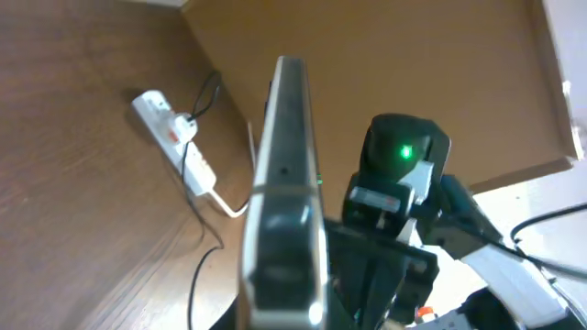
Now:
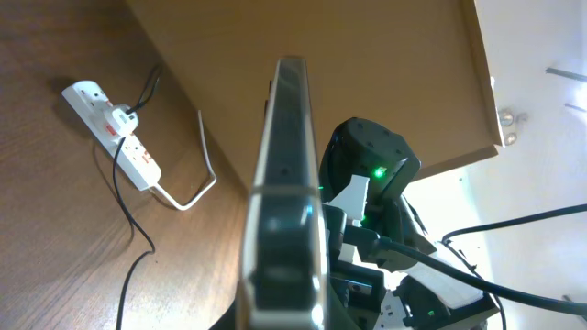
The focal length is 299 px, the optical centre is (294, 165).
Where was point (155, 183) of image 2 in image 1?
[210, 189]
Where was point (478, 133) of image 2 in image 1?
[547, 143]
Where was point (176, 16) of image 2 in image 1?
[230, 31]
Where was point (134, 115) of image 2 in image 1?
[194, 122]
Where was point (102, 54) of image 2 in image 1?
[165, 67]
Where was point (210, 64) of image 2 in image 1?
[261, 76]
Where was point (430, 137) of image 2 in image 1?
[490, 148]
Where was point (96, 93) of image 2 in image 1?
[161, 102]
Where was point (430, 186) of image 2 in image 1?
[483, 203]
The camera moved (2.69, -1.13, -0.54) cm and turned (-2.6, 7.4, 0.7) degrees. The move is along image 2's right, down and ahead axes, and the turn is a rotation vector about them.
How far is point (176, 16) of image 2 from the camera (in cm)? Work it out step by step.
Match in image 1: (230, 31)
Lens distortion: small
Without the rotation = (230, 31) rotated by (2.6, -7.4, -0.7) degrees = (184, 10)
Shift in x = 184 − 176 = 8 px, too small to triangulate
Depth ≈ 80.2 cm
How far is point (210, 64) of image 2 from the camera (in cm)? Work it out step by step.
Match in image 1: (261, 76)
Lens distortion: small
Without the rotation = (261, 76) rotated by (2.6, -7.4, -0.7) degrees = (219, 59)
Shift in x = 219 − 210 = 9 px, too small to triangulate
Depth ≈ 85.0 cm
